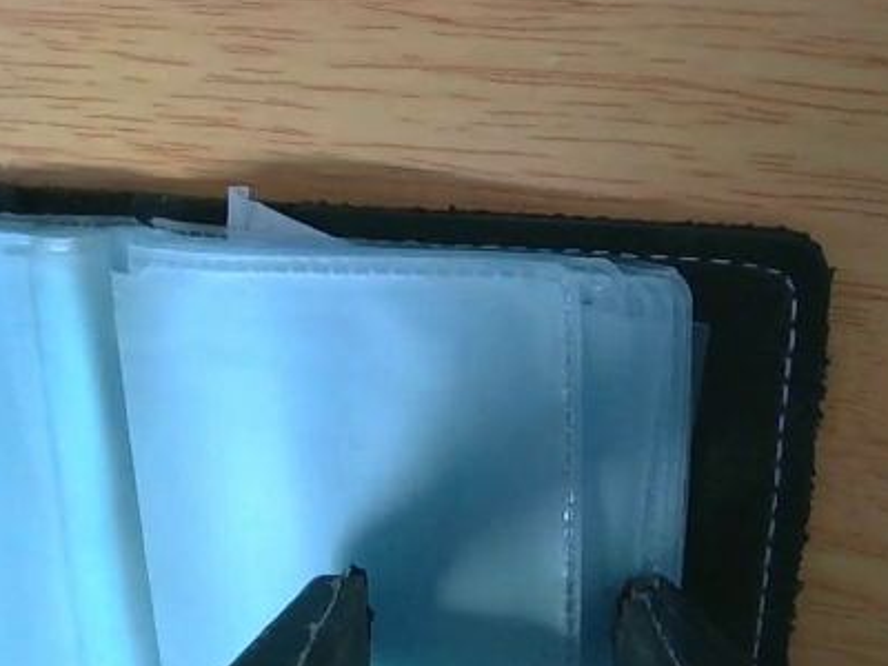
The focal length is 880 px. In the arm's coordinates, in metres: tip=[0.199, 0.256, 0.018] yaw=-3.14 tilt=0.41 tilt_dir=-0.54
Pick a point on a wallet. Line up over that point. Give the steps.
Wallet: at (760, 280)
Where the gripper would land: (490, 622)
Gap right in the picture ≈ 0.025 m
Gap up in the picture ≈ 0.038 m
Picture right, in the arm's axes = (cos(yaw), sin(yaw)) = (cos(-3.14), sin(-3.14)) = (-1.000, -0.002)
Picture up, in the arm's axes = (-sin(yaw), cos(yaw)) = (0.002, -1.000)
Move = gap right * picture right + gap up * picture up = 0.025 * (-1.000, -0.002) + 0.038 * (0.002, -1.000) = (-0.025, -0.038) m
Goal = tip + move = (0.199, 0.256) + (-0.025, -0.038) = (0.174, 0.218) m
Length of the move = sqrt((-0.025)^2 + (-0.038)^2) = 0.045 m
Already lined up (within 0.02 m)? 0.045 >= 0.02, so no
